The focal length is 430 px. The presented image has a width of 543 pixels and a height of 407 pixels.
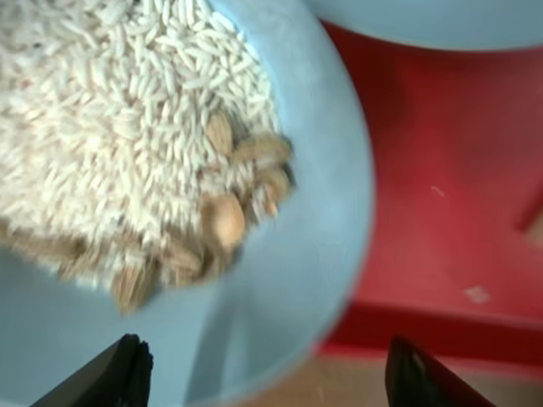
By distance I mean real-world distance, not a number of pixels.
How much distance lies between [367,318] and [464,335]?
42 mm

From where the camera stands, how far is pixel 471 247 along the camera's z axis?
6.00 inches

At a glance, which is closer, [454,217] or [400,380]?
[400,380]

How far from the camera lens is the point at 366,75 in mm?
121

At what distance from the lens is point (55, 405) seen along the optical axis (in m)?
0.063

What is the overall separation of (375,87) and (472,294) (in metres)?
0.093

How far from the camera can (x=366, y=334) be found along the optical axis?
166mm

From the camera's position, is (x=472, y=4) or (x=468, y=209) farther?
(x=468, y=209)

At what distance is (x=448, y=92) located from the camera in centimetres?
12.4

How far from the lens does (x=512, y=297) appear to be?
0.165 meters

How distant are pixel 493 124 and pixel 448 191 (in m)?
0.025

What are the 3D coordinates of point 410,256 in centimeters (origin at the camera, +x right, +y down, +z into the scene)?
(5.0, 1.9, 15.3)

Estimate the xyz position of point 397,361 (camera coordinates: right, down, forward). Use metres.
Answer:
(0.026, 0.032, 0.087)

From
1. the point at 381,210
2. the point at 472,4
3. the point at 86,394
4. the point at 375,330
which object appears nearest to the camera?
the point at 86,394

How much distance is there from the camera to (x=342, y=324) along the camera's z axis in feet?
0.536

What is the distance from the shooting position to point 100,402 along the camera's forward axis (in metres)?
0.070

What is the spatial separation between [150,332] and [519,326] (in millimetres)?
145

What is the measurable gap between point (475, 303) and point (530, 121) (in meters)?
0.074

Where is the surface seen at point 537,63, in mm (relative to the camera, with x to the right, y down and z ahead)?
(76, -40, 121)

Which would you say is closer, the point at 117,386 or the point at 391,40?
the point at 117,386

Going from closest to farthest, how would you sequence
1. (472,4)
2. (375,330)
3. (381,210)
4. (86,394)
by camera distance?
(86,394), (472,4), (381,210), (375,330)

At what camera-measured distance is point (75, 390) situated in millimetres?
67
